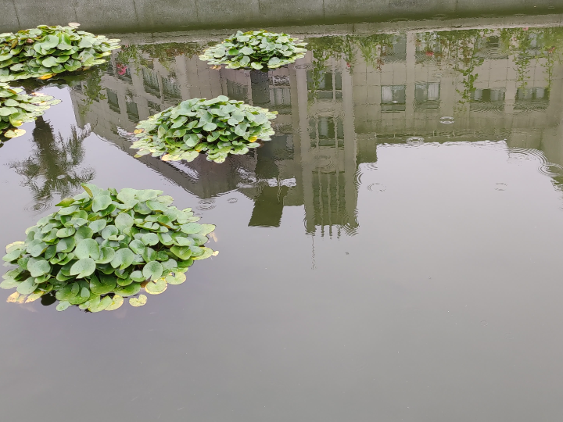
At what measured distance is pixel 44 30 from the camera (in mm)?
12257

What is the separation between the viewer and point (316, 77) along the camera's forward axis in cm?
1119

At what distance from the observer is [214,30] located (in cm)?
1503

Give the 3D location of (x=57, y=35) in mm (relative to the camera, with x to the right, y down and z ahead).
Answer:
(-5318, -4166, 12249)

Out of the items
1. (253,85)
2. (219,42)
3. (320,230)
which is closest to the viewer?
(320,230)

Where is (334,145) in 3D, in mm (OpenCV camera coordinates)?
(823, -1022, 8188)

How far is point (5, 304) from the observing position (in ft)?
17.3

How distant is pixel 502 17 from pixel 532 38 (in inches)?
77.6

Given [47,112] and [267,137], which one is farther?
[47,112]

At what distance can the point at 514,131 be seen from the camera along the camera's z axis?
8.45 metres

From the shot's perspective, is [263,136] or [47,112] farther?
[47,112]

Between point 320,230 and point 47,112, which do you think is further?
point 47,112

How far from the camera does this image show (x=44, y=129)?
9.33 m

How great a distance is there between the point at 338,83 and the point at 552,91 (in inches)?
157

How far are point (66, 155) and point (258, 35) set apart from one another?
19.5ft

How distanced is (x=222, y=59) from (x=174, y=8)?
156 inches

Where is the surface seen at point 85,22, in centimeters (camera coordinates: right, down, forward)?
(-582, -560, 1534)

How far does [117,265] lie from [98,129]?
4.71 m

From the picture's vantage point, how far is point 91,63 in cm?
1250

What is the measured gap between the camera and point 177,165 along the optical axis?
7.79 metres

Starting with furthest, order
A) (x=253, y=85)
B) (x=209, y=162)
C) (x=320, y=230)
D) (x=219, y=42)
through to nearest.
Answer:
1. (x=219, y=42)
2. (x=253, y=85)
3. (x=209, y=162)
4. (x=320, y=230)

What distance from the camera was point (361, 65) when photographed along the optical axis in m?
11.9

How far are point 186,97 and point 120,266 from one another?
237 inches
